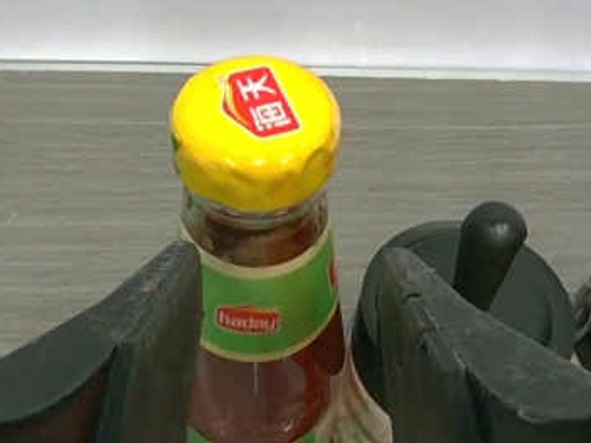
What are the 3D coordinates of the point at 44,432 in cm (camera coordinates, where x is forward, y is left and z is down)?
(6.2, 2.1, 1.8)

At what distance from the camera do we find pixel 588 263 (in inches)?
13.85

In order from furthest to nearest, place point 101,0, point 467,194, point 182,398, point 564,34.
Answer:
point 564,34 → point 101,0 → point 467,194 → point 182,398

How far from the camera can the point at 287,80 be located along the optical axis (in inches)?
5.63

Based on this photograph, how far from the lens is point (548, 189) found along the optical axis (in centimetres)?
38.0

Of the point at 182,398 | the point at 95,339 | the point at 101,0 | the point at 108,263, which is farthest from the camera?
the point at 101,0

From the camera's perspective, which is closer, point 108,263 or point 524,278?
point 524,278

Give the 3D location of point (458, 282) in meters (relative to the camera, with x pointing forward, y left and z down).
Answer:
(0.194, -0.043, 0.016)

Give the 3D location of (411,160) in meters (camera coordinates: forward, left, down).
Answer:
(0.388, -0.062, -0.033)

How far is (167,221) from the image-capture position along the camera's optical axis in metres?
0.36

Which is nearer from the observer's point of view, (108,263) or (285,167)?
(285,167)

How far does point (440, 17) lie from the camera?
431 millimetres

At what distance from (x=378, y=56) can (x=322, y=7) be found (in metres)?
0.05

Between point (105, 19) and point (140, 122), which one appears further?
point (105, 19)

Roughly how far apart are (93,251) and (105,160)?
58 mm

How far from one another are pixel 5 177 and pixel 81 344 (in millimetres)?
303

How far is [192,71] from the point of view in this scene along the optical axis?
0.43 meters

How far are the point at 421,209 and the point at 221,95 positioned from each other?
0.24 metres

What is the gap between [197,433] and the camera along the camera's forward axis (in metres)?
0.21

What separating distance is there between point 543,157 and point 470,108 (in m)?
0.05

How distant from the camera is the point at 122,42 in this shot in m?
0.44

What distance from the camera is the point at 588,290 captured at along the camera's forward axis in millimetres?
223
